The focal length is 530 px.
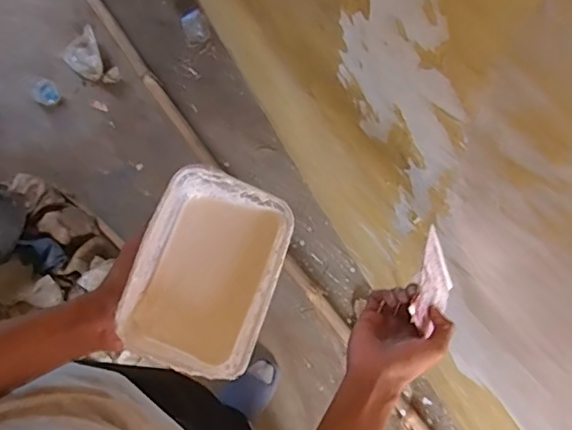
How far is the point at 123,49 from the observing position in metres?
1.567

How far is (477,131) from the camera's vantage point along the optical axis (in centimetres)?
45.3

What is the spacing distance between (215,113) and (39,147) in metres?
0.513

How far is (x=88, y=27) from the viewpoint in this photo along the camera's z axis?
5.225 feet

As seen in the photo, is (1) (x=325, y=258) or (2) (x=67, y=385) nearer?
(2) (x=67, y=385)

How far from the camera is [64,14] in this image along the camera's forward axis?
5.238ft

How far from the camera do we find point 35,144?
1.533m

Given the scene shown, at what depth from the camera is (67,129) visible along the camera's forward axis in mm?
1549

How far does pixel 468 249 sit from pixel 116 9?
4.845 feet

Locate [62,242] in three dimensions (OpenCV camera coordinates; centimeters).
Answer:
(-58.5, 7.1, 140.1)

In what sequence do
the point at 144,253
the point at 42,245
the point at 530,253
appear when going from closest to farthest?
the point at 144,253 < the point at 530,253 < the point at 42,245

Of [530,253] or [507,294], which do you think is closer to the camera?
[530,253]

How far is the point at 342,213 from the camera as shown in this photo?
1399 millimetres

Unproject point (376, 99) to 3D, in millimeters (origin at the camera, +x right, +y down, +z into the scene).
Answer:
(107, -137, 630)

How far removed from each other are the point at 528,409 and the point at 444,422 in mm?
690

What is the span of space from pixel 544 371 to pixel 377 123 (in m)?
0.340

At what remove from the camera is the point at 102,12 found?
5.213 feet

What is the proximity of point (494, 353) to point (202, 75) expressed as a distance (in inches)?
46.07

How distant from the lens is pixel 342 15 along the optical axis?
586 millimetres

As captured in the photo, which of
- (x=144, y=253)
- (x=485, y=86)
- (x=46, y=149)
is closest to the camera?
(x=485, y=86)

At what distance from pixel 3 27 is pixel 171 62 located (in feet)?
1.757

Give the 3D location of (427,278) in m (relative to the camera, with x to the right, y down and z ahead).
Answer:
(0.151, 0.068, 0.568)
